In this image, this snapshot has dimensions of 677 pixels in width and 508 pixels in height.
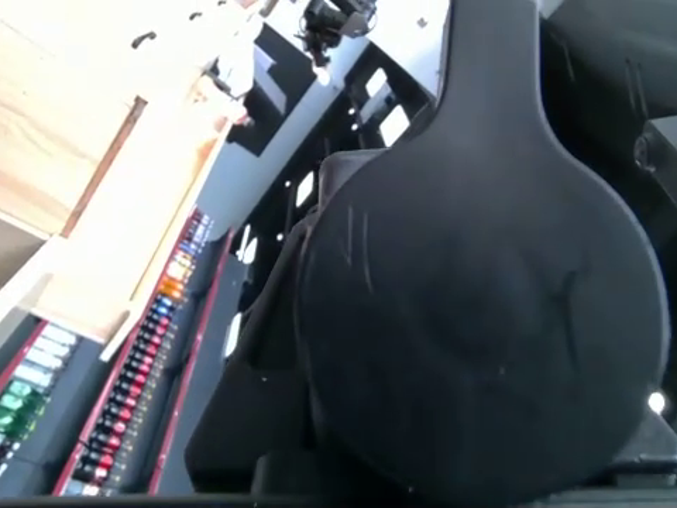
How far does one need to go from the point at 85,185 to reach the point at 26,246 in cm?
15.3

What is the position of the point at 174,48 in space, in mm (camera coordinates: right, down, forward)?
(-352, -442, 998)

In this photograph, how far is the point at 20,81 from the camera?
676 millimetres

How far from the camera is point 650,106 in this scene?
315.4 cm

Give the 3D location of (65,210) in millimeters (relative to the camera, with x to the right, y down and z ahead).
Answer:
(-454, -72, 781)

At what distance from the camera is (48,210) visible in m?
0.777

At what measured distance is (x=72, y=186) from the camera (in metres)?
0.762

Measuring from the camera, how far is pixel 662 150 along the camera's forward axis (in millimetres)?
239

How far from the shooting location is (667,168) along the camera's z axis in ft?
0.773

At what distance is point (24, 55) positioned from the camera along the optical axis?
26.03 inches

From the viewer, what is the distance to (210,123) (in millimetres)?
1371

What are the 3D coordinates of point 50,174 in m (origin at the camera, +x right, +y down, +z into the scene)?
(-0.460, -0.127, 0.749)

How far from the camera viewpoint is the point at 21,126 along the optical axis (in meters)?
0.708
